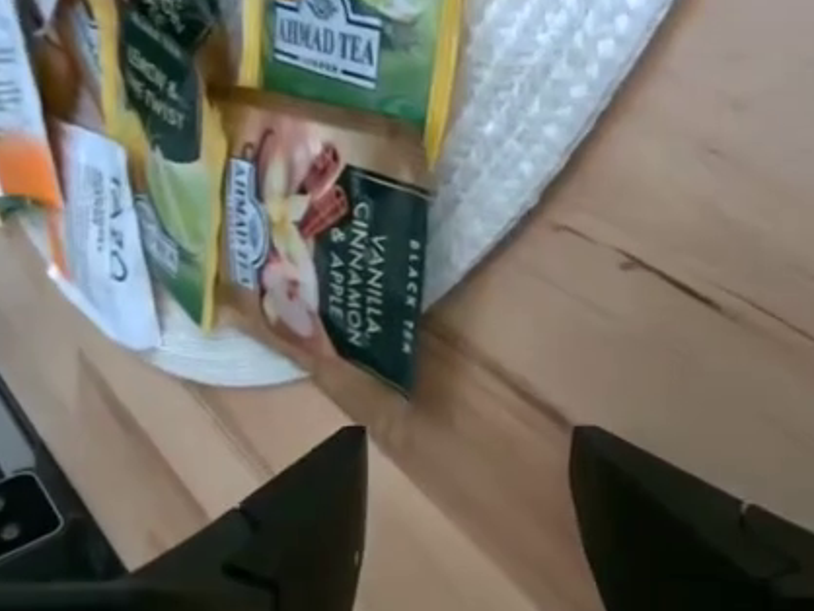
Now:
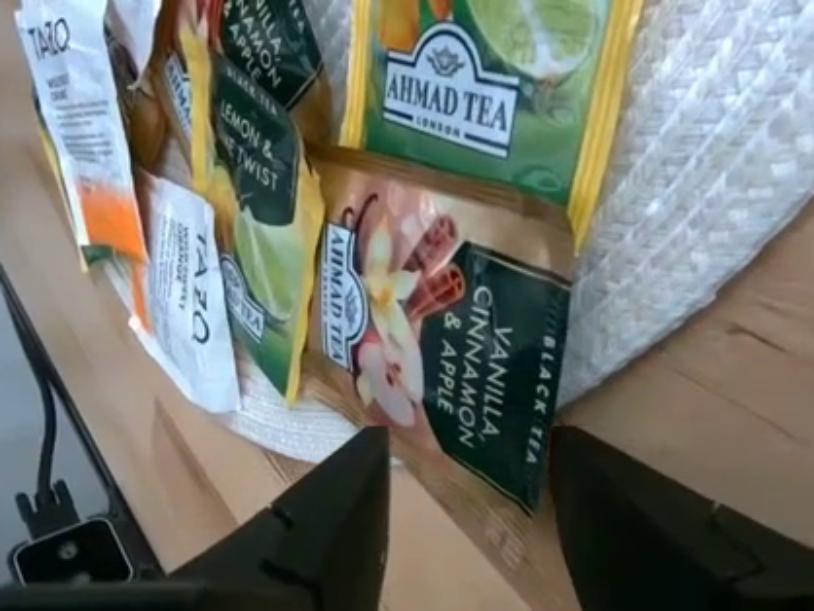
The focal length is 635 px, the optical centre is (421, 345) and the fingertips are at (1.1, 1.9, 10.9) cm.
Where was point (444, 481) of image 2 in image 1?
[340, 382]
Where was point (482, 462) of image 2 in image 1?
[369, 358]
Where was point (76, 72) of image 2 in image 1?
out of view
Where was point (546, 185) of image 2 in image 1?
[406, 112]
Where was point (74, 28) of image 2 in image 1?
out of view
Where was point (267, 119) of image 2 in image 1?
[172, 62]
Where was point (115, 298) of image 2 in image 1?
[32, 250]
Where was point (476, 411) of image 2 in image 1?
[361, 313]
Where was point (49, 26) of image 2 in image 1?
out of view
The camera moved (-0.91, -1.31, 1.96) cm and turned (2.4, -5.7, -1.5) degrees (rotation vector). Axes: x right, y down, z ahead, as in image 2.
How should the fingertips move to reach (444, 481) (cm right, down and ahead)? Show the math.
In image 1: (340, 382)
Lens distortion: small
With the camera's turn undone = (340, 382) rotated by (-2.4, 5.7, 1.5) degrees = (402, 407)
Disparity in y = 407 - 481 = -74 px
Pixels from centre = 407 - 345 = 62 px
Depth = (focal length * move down - pixels from centre * move ahead) / disparity = (635 * (-1.31) - 62 * 1.96) / (-74) = (-831.85 - 121.52) / (-74) = -953.37 / (-74) = 12.9 cm
Right of the camera = (x - centre x) * depth / focal length = (444 - 421) * 12.9 / 635 = 0.5 cm
Down from the camera = (y - centre y) * depth / focal length = (481 - 345) * 12.9 / 635 = 2.8 cm
From the fingertips = (right, down, depth) - fingertips = (0.5, 2.8, 12.9) - (1.1, 1.9, 10.9) = (-0.6, 0.9, 2.0) cm
Would the fingertips close on that exact spot? no
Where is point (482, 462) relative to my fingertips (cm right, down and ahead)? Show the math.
In image 1: (369, 358)
Lens distortion: small
With the camera's turn undone = (369, 358) rotated by (-2.4, 5.7, 1.5) degrees = (432, 384)
Disparity in y = 384 - 462 = -78 px
Pixels from centre = 384 - 345 = 39 px
Depth = (focal length * move down - pixels from centre * move ahead) / disparity = (635 * (-1.31) - 39 * 1.96) / (-78) = (-831.85 - 76.44) / (-78) = -908.29 / (-78) = 11.6 cm
Right of the camera = (x - centre x) * depth / focal length = (482 - 421) * 11.6 / 635 = 1.1 cm
Down from the camera = (y - centre y) * depth / focal length = (462 - 345) * 11.6 / 635 = 2.1 cm
From the fingertips = (right, down, depth) - fingertips = (1.1, 2.1, 11.6) - (1.1, 1.9, 10.9) = (0.0, 0.2, 0.7) cm
Would the fingertips close on that exact spot? maybe
